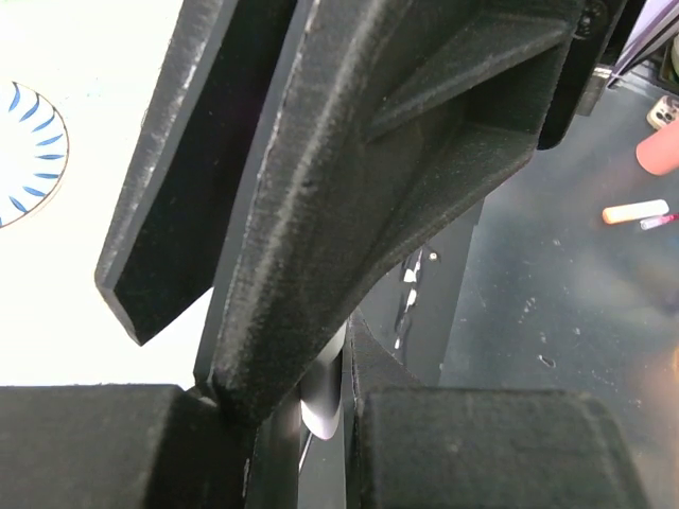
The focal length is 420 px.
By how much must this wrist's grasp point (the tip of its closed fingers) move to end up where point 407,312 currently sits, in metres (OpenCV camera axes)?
(0.088, 0.046, 0.366)

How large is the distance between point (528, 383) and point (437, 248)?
0.204 m

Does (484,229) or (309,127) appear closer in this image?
(309,127)

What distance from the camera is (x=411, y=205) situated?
0.290ft

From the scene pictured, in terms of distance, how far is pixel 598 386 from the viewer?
535mm

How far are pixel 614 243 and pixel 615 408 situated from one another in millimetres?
236

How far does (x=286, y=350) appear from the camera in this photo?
0.069 metres

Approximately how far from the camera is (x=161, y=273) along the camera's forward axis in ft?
0.231

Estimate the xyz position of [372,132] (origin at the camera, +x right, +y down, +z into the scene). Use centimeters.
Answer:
(0.4, -1.9, 6.1)

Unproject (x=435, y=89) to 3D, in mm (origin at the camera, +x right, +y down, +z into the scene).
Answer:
(14, -26, 64)

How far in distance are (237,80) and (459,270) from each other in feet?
1.693

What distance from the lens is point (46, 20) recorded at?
535mm

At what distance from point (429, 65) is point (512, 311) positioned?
0.530m

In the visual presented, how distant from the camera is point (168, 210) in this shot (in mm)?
65

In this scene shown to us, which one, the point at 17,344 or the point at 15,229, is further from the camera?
the point at 15,229

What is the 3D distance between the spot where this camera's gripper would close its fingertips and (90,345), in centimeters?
39.0

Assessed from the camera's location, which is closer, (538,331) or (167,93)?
(167,93)

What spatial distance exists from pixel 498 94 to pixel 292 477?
0.325 ft

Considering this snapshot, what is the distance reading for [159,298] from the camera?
7.3 centimetres

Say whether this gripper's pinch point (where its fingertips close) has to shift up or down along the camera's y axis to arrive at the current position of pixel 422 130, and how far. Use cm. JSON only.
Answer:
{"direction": "up", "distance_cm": 4.3}

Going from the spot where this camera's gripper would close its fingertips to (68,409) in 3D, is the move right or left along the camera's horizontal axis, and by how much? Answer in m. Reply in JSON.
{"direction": "left", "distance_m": 0.016}

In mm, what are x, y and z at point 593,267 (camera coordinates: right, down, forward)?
(359, 12, 589)

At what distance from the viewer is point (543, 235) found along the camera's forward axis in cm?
58.9

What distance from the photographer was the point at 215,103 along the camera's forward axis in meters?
0.060

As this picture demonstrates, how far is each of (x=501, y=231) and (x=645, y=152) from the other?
0.997 feet

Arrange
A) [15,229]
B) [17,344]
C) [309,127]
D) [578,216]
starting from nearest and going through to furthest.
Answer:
[309,127]
[17,344]
[15,229]
[578,216]

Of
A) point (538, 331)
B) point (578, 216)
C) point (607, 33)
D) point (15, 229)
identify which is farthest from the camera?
point (578, 216)
